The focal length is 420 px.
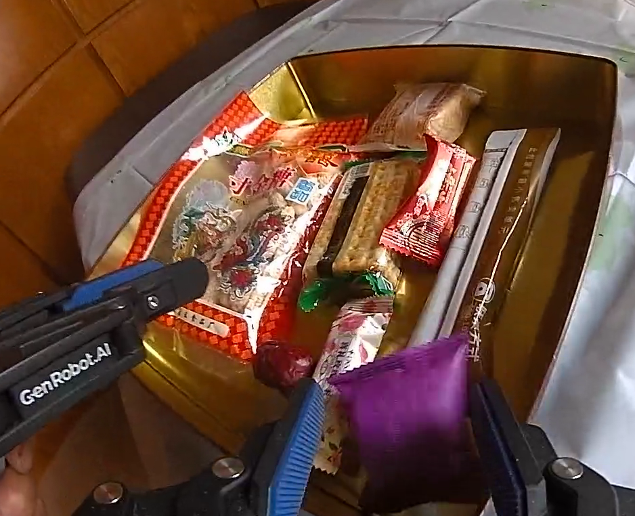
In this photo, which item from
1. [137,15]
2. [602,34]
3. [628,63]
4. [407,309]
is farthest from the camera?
[137,15]

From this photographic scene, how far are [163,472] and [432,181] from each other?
22.1 cm

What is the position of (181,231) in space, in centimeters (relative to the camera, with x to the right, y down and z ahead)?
(-9.7, -1.9, 28.3)

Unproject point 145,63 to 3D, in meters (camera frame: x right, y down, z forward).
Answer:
(-0.392, -0.418, 0.783)

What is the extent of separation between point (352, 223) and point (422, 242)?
4.2cm

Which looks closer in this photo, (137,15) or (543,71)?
(543,71)

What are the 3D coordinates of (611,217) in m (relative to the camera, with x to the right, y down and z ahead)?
(0.154, -0.024, 0.179)

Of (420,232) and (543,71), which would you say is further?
(543,71)

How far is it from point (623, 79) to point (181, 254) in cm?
35.5

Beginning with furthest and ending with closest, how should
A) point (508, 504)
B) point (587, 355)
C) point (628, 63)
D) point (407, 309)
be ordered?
point (628, 63) → point (407, 309) → point (587, 355) → point (508, 504)

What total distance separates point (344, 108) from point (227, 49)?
17.04 inches

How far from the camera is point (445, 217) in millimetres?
197

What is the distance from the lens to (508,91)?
24.8cm

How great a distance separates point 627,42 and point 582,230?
0.798 ft

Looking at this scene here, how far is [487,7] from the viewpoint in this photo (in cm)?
38.3

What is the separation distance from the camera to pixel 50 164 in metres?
0.733

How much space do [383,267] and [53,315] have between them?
16.2cm

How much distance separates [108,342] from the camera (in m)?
0.108

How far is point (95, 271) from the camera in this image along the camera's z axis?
0.855 feet

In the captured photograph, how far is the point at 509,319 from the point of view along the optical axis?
0.172 metres

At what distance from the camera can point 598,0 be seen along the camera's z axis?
0.328m

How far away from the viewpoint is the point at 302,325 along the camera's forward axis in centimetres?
21.5

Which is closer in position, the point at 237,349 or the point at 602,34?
the point at 237,349
